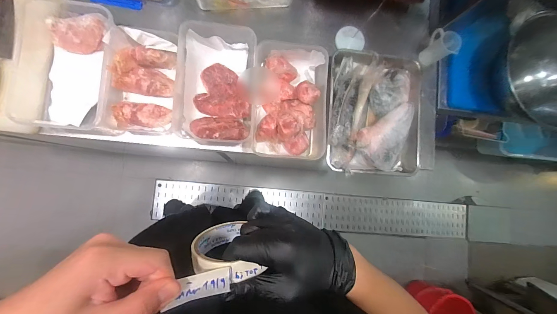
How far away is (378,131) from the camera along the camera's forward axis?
0.568 m

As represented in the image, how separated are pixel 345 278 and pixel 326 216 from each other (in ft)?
4.044

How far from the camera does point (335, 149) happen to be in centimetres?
57.3

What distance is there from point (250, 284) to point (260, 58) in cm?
47.0

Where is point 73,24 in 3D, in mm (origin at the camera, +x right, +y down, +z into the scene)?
(-436, -281, 526)

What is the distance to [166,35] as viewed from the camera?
523mm

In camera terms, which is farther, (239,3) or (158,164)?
(158,164)

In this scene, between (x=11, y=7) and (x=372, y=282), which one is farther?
(x=11, y=7)

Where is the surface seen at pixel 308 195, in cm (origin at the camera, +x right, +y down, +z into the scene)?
(17.4, 22.1, 141.5)

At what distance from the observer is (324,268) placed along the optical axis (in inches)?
10.08

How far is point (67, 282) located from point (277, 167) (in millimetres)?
1140

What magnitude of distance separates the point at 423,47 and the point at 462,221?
1.312 m

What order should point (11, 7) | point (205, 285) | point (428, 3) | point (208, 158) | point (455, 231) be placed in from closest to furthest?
1. point (205, 285)
2. point (11, 7)
3. point (428, 3)
4. point (208, 158)
5. point (455, 231)

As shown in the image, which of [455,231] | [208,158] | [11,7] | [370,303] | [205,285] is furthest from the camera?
[455,231]

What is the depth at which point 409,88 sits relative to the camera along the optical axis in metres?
0.613

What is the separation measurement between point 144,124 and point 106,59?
5.59 inches

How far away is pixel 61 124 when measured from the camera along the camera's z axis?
0.524m

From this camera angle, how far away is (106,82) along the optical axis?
50.3 cm

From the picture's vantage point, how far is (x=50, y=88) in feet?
1.776

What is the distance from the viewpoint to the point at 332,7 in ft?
2.243

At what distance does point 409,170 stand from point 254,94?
428 mm

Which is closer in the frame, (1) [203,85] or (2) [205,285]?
(2) [205,285]

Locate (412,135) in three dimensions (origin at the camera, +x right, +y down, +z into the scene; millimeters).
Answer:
(328, -53, 606)
